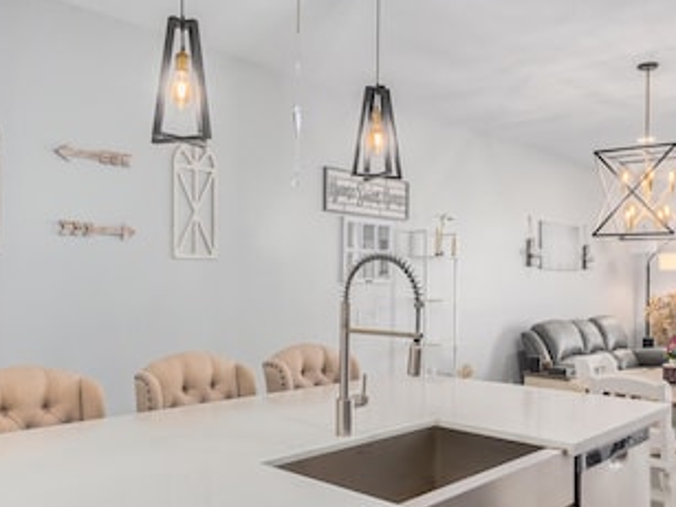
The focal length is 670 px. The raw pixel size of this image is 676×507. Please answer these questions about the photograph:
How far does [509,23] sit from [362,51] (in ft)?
3.01

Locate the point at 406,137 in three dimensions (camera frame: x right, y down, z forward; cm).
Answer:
(55, -92, 539)

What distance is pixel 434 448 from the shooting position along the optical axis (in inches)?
88.0

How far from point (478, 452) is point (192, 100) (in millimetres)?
1472

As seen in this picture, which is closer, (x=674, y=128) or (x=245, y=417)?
(x=245, y=417)

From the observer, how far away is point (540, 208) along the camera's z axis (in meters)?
7.06

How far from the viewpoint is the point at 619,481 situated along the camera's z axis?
86.2 inches

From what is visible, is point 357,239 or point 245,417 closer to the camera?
point 245,417

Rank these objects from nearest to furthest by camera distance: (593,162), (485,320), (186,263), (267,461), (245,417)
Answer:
(267,461) → (245,417) → (186,263) → (485,320) → (593,162)

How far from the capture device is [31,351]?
3249 millimetres

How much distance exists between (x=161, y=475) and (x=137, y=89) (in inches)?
103

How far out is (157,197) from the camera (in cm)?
374

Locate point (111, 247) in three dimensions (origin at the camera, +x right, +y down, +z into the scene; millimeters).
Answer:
(-1180, -24, 3551)

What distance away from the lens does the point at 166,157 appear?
377 centimetres

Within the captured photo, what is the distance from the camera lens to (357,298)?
4.92m

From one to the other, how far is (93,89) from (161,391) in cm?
177

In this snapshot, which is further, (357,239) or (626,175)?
(357,239)

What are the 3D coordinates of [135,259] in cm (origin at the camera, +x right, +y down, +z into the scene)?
(-108, 3, 364)

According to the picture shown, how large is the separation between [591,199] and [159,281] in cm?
606

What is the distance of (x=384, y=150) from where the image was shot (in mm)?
2862

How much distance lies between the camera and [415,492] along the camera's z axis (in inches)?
86.5

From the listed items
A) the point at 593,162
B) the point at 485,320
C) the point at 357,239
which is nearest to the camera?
the point at 357,239

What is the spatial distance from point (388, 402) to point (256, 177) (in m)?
2.16
